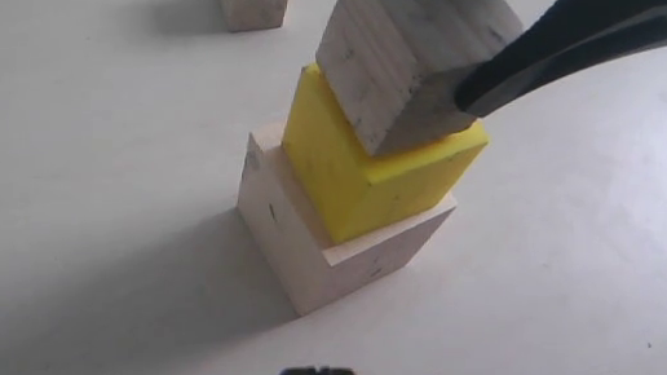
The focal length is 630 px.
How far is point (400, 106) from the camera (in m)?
0.21
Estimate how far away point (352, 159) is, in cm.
25.0
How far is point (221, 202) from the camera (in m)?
0.39
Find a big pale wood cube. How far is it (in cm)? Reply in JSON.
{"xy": [412, 29], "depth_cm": 20.3}
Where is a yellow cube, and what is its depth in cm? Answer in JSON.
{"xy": [361, 192], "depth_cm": 25.4}
